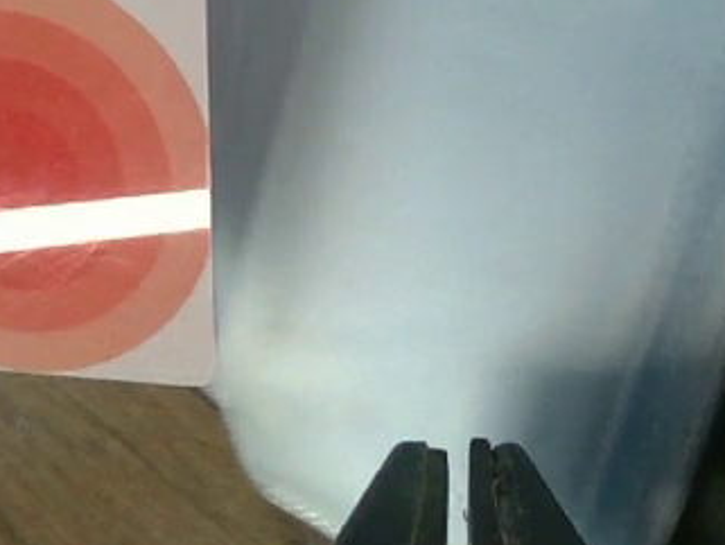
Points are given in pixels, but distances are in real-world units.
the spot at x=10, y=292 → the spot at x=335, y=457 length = 4.9 centimetres
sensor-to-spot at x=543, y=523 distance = 7.6 centimetres
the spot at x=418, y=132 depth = 10.9 centimetres
